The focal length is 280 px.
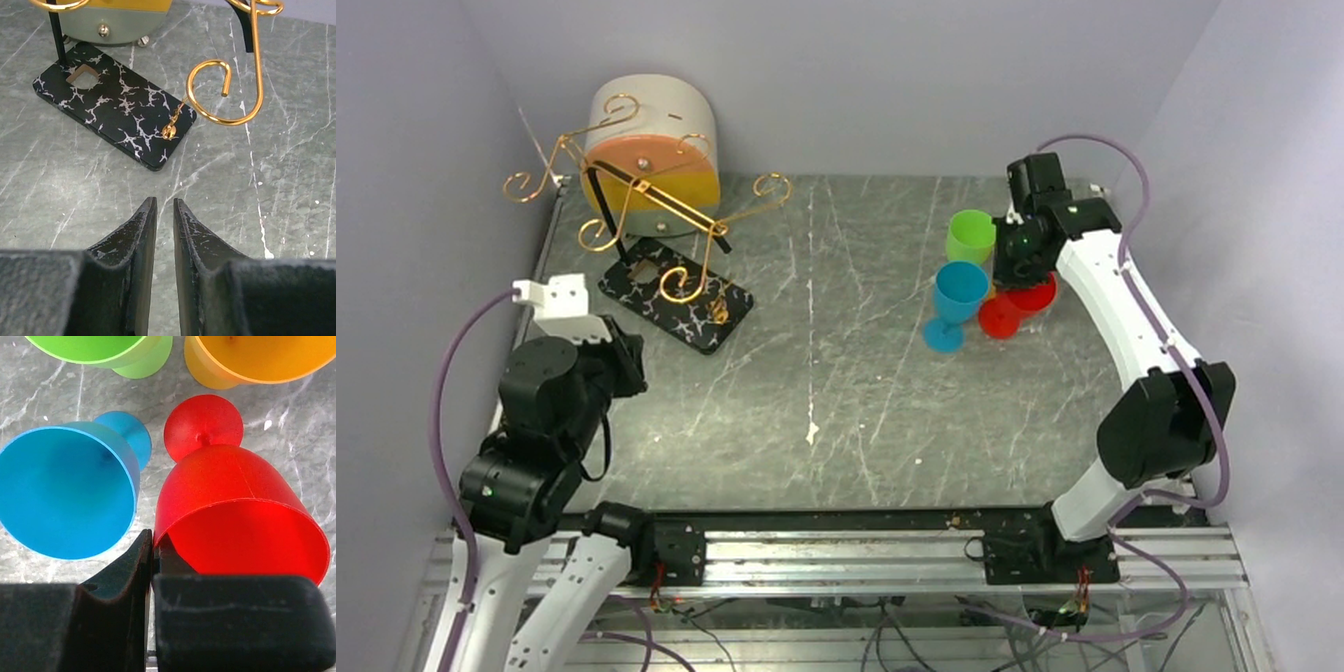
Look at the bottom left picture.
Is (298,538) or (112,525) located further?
(112,525)

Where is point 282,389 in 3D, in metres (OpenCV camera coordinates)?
(0.119, -0.118, 0.282)

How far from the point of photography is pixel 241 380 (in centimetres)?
13.9

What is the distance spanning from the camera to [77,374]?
283 millimetres

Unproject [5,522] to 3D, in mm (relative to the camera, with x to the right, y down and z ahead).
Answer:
(-97, 11, 163)

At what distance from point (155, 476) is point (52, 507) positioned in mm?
144

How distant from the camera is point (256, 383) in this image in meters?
0.13

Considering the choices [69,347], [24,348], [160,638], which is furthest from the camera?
[24,348]

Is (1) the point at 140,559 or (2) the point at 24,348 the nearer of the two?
(1) the point at 140,559

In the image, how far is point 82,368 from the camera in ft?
0.92

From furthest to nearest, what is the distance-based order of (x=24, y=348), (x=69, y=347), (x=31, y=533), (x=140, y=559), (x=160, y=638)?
(x=24, y=348) > (x=31, y=533) > (x=69, y=347) > (x=140, y=559) > (x=160, y=638)

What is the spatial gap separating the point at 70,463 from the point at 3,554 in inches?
8.74

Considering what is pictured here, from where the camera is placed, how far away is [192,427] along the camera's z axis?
0.25 m

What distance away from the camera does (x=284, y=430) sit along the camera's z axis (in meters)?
0.30

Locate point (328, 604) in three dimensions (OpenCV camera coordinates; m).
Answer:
(0.221, 0.138, 0.377)

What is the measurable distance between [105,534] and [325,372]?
0.880 ft

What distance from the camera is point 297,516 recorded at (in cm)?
15.3

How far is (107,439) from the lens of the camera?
15.1 cm

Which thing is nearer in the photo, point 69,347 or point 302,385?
point 69,347

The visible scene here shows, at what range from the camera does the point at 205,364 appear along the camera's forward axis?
0.16 metres

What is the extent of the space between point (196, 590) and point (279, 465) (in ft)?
1.00

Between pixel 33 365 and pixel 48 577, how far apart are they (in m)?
0.26

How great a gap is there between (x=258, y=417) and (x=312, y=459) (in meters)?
0.08
